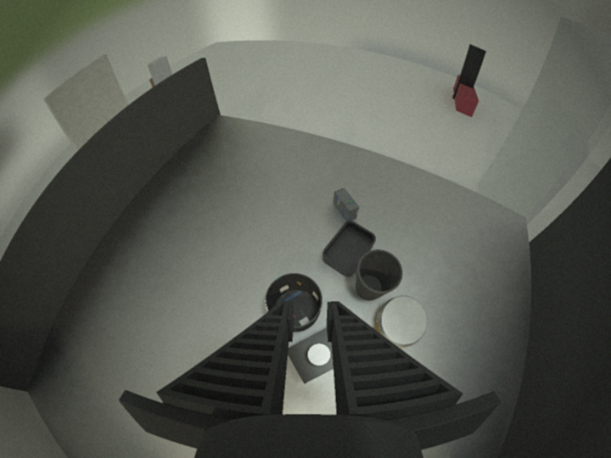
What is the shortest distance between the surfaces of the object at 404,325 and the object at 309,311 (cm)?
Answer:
9
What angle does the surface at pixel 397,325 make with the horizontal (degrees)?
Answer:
0
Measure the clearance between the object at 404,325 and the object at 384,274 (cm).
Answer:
1
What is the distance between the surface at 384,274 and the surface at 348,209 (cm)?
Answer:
14
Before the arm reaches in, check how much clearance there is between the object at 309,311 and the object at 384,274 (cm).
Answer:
6
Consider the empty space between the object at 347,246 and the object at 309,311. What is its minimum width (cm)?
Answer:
6
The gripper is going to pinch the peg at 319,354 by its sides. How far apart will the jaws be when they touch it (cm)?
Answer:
3
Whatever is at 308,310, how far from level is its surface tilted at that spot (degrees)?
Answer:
0
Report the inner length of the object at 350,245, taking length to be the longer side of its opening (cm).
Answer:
9
